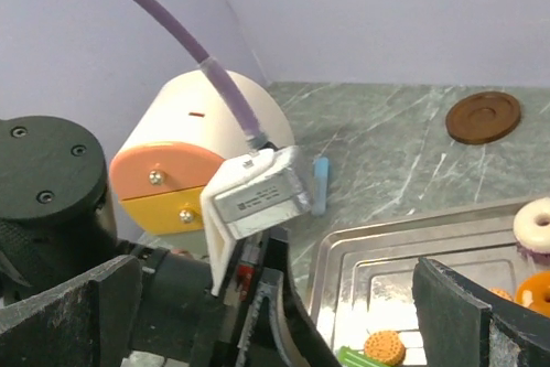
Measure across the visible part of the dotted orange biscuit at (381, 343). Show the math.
Real size ≈ 4.6 cm
Edges: (368, 338), (404, 353)
Apparent size = √((404 - 368)² + (353 - 338)²) = 39 px
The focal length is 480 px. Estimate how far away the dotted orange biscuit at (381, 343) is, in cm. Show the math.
Depth = focal length × real size / apparent size = 480 × 4.6 / 39 = 56.6 cm
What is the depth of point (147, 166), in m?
0.638
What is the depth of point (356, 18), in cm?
85.7
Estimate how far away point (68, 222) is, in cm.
19.2
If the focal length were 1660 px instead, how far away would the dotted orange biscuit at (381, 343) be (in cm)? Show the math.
Depth = focal length × real size / apparent size = 1660 × 4.6 / 39 = 195.8 cm
